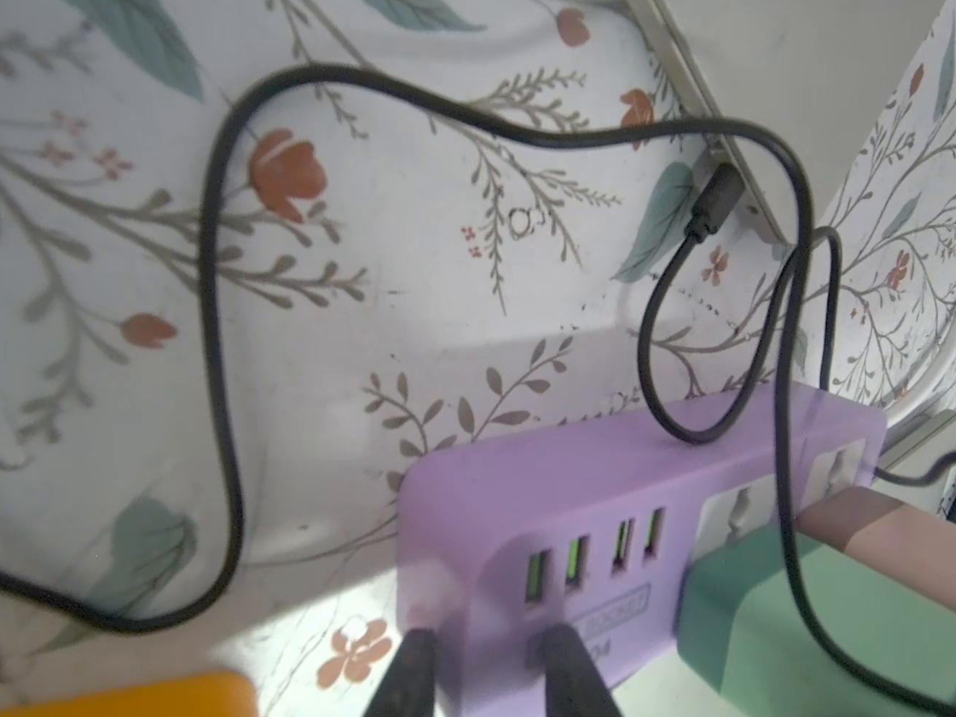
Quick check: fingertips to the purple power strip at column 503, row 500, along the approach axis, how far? 0.3 in.
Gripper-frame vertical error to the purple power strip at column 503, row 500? Up by 1.1 in.
